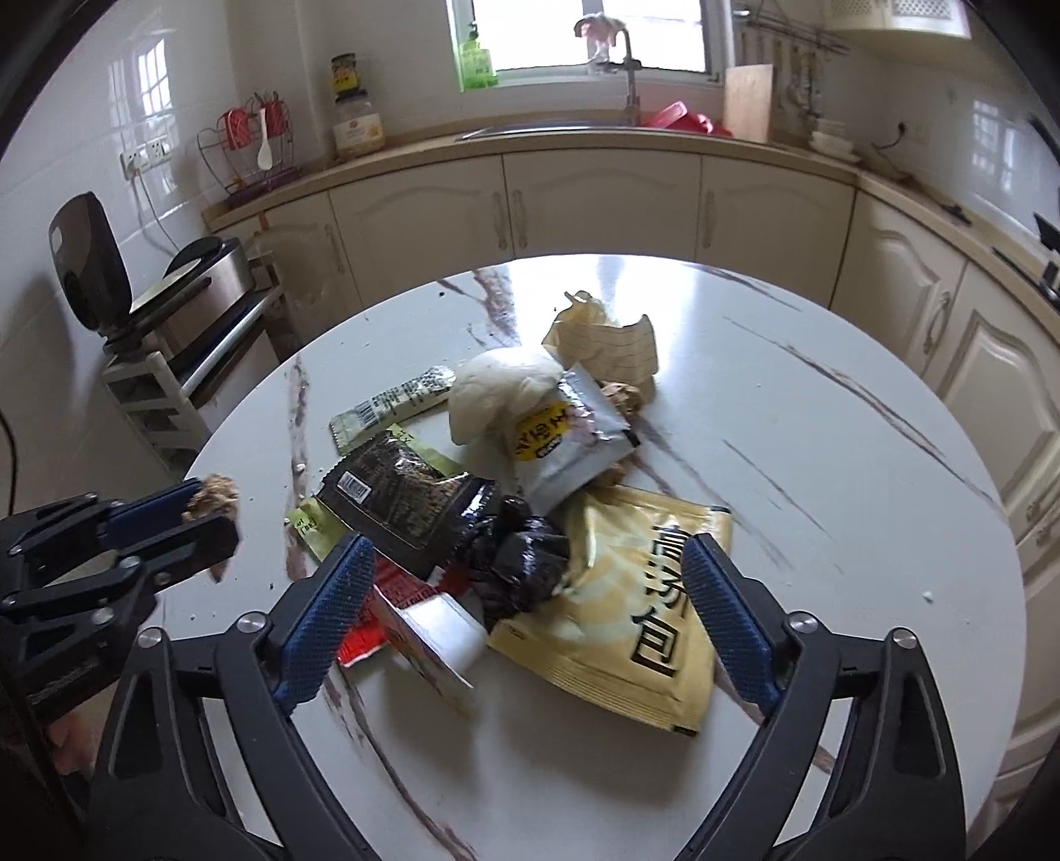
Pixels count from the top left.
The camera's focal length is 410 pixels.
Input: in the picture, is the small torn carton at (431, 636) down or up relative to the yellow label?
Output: Down.
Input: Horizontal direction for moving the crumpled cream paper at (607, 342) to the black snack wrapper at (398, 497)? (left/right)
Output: Left.
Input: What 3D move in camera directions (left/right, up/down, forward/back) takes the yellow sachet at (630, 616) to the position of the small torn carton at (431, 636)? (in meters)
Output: 0.063 meters left, 0.008 meters down, 0.001 meters forward.
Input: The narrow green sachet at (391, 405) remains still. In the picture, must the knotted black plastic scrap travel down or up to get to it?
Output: Up.
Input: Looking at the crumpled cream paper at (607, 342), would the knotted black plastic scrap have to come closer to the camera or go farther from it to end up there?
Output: Farther.
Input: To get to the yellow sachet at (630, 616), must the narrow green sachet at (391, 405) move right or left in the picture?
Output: Right.
